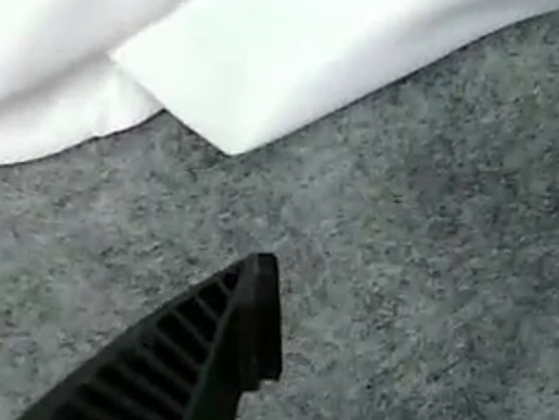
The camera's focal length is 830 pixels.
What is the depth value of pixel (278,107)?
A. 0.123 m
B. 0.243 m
A.
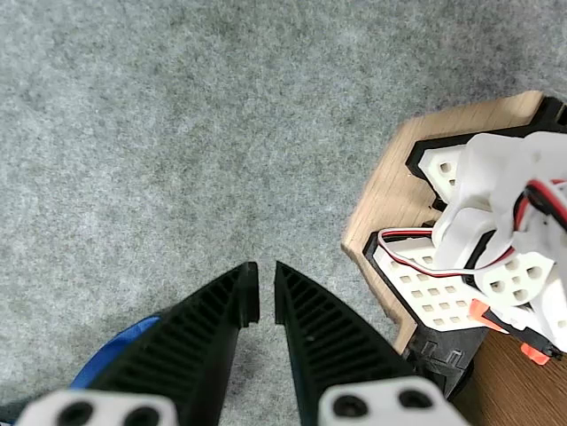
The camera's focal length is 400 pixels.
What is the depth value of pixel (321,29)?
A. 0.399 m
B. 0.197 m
B.
